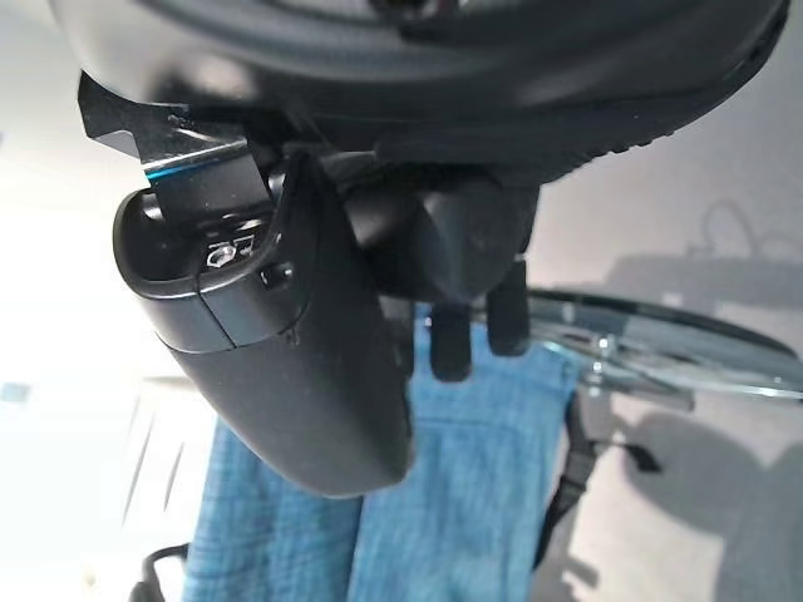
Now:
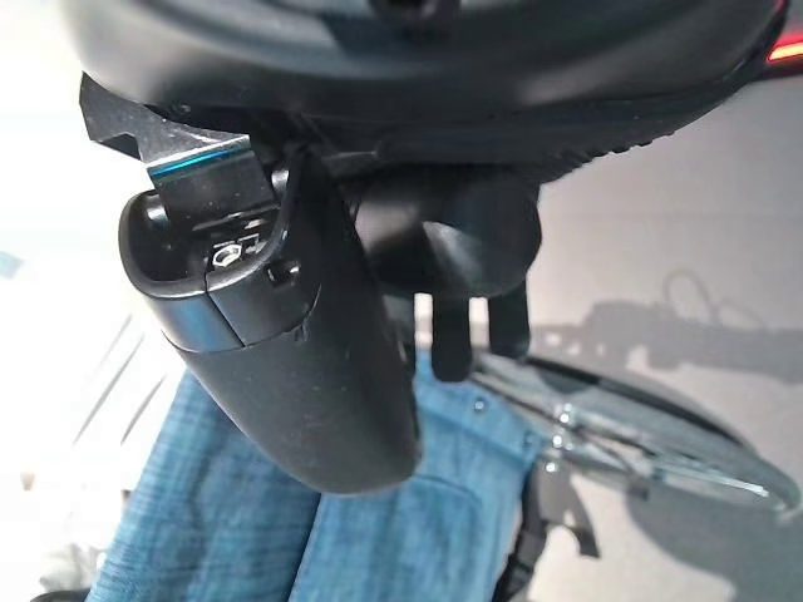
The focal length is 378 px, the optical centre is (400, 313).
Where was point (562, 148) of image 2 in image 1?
on the gripper
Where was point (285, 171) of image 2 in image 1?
on the gripper
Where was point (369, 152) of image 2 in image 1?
on the gripper
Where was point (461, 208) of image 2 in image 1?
moved
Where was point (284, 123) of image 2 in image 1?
on the gripper
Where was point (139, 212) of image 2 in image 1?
on the gripper
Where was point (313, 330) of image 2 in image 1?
on the gripper
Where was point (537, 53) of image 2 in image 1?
on the gripper
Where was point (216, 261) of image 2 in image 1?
on the gripper
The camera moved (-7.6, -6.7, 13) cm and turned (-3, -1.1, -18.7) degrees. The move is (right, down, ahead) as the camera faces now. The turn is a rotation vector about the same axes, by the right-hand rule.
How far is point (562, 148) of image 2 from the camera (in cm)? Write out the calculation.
Match in image 1: it moves with the camera, so can't triangulate
Depth by eye ≈ 6.7 cm
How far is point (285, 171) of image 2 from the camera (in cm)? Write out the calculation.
Match in image 1: it moves with the camera, so can't triangulate
Depth by eye ≈ 6.4 cm
